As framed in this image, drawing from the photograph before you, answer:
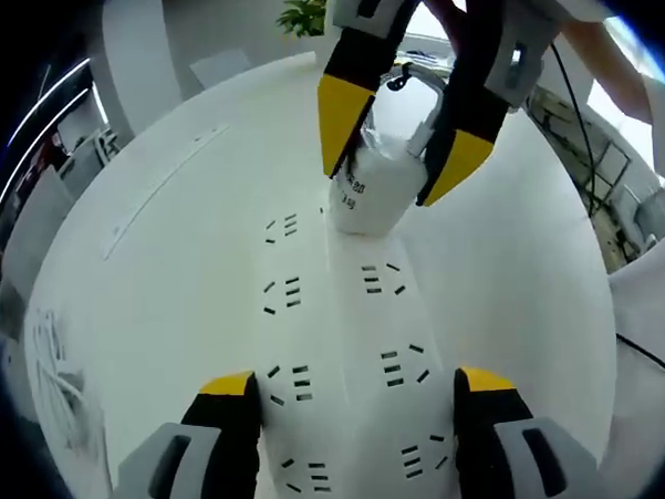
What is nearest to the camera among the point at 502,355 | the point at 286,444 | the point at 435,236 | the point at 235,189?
the point at 286,444

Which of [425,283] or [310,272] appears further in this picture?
[425,283]

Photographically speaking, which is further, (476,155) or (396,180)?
(396,180)

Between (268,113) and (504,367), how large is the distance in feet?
1.49

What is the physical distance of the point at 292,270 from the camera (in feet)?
0.41

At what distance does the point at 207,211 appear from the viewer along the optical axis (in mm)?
205

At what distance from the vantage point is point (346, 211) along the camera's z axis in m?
0.12

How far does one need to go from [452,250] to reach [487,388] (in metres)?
0.11

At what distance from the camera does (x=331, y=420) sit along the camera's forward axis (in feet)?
0.26

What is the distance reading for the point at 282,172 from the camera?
0.23 metres

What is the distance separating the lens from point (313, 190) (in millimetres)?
204

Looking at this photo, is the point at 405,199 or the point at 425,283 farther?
the point at 425,283

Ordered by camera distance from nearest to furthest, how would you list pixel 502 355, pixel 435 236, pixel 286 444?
pixel 286 444 → pixel 502 355 → pixel 435 236

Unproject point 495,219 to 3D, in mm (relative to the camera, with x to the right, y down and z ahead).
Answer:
(143, -29, 170)

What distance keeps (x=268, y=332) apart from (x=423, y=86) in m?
0.59

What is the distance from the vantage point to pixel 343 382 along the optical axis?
3.45 inches

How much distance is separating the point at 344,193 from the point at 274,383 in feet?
0.33

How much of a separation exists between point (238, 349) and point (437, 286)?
0.437 ft

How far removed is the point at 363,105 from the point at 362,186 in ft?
0.14

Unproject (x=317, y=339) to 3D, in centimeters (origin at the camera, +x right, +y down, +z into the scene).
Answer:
(-0.7, 4.0, 10.1)

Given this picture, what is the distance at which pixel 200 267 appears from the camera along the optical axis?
6.55 inches

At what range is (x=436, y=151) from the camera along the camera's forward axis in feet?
0.30

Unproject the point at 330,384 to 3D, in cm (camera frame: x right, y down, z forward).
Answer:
(-0.2, 5.7, 8.8)
